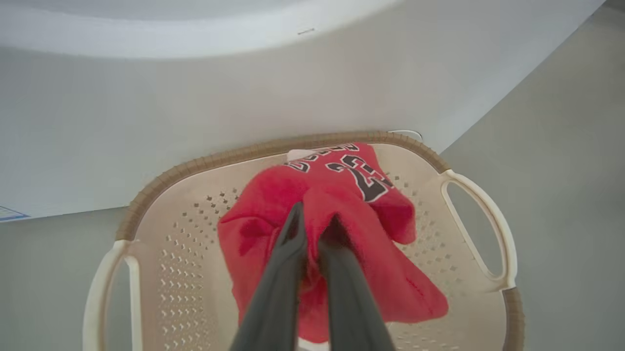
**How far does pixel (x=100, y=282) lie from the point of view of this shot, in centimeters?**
14.8 centimeters.

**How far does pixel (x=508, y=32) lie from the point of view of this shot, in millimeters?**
154 millimeters.

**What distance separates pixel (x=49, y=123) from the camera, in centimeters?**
14.6 centimeters.

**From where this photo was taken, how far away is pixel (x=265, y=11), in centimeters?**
12.8 centimeters.

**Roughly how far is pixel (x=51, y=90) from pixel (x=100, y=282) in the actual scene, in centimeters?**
12.2 centimeters.

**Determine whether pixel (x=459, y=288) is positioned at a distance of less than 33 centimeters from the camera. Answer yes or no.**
Yes.

